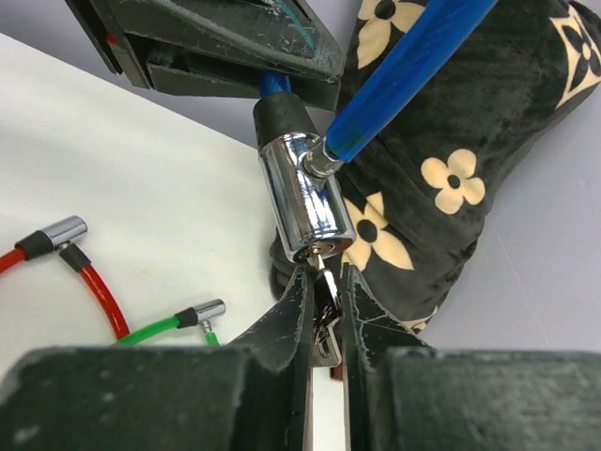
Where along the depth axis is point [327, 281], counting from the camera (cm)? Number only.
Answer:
13.3
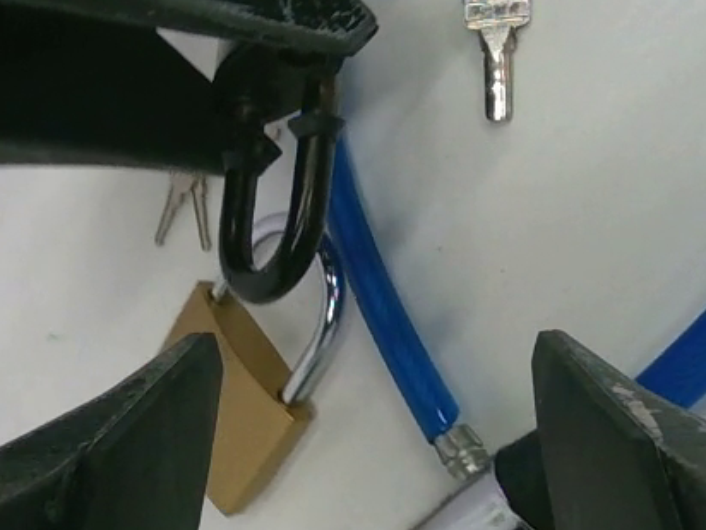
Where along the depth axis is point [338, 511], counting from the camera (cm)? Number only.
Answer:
23.9
